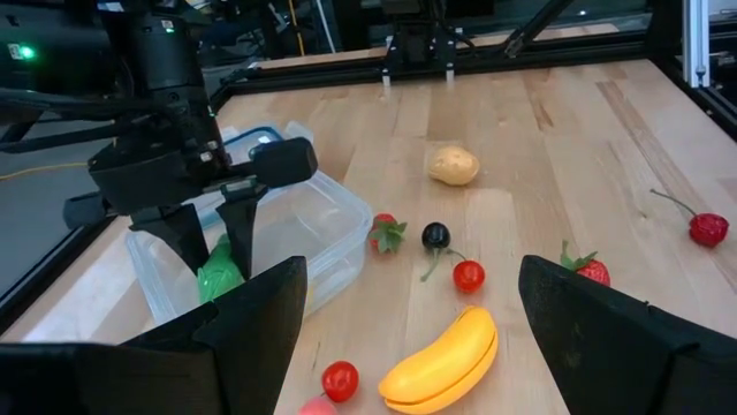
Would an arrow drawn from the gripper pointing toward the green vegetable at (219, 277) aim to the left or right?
Left.
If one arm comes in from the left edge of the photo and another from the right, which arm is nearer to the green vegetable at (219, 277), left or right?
Left.
